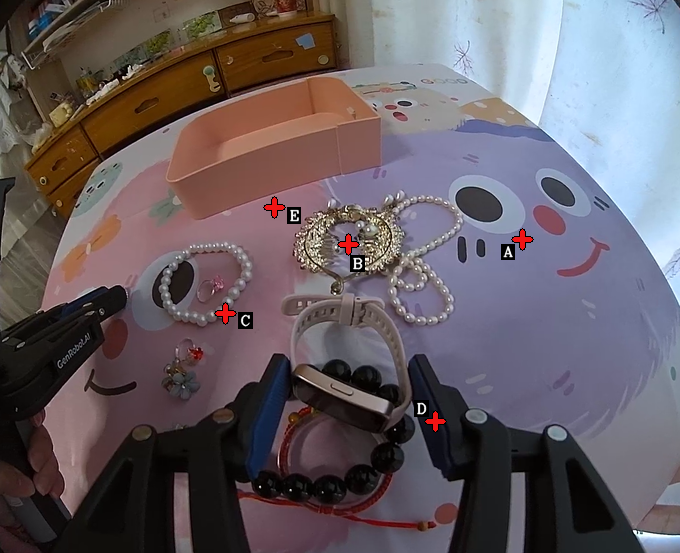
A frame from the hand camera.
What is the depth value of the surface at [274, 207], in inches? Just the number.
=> 8.7
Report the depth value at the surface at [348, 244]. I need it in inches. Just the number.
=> 7.7
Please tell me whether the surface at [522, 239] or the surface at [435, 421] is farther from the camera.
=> surface at [522, 239]
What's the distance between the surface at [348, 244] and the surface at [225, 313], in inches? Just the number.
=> 3.7
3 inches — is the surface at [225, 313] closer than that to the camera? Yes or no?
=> No.
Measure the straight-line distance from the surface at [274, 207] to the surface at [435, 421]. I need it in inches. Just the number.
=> 7.7
